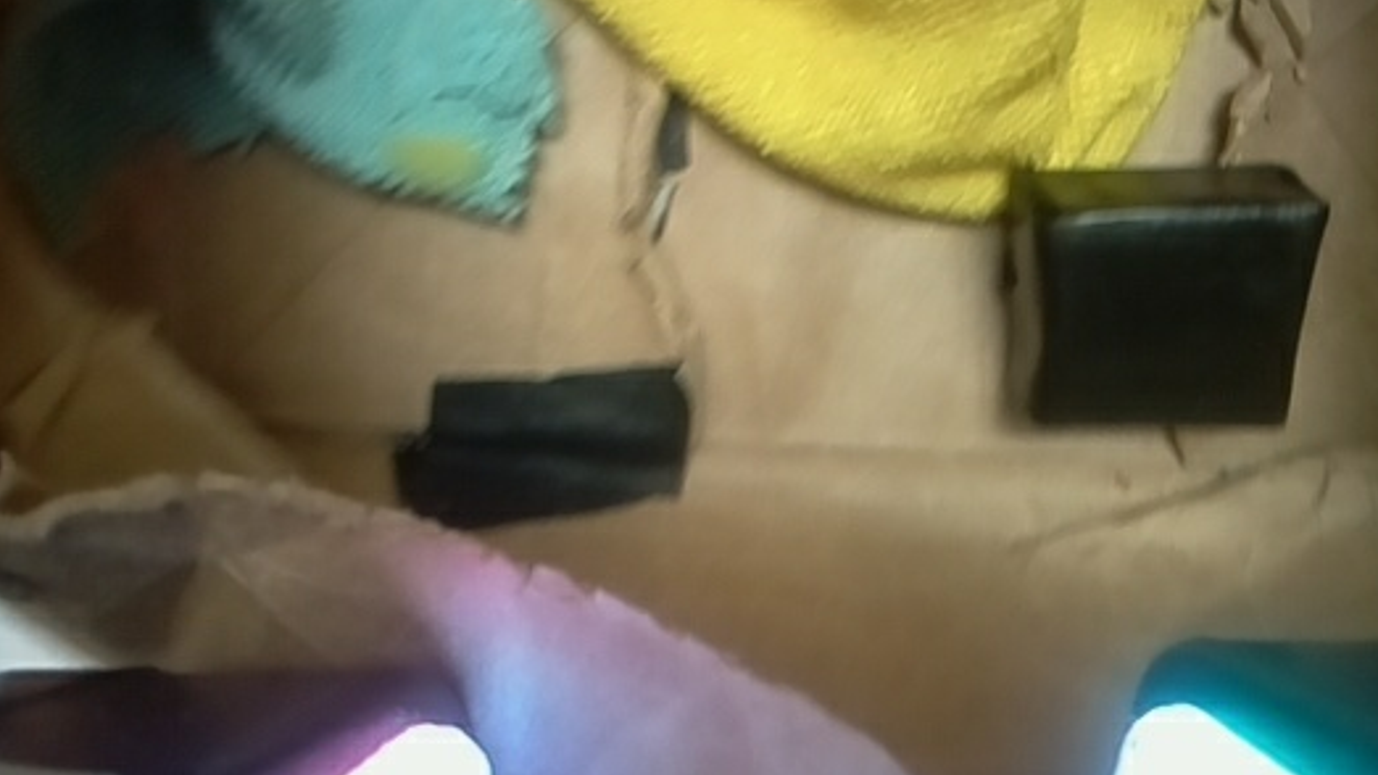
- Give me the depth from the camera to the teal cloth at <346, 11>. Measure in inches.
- 5.3 in
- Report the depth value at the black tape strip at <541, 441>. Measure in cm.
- 15.5 cm
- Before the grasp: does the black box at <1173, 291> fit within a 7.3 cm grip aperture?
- yep
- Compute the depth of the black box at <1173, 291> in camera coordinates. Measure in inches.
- 5.3 in
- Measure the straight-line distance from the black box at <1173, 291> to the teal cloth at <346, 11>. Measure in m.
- 0.139 m
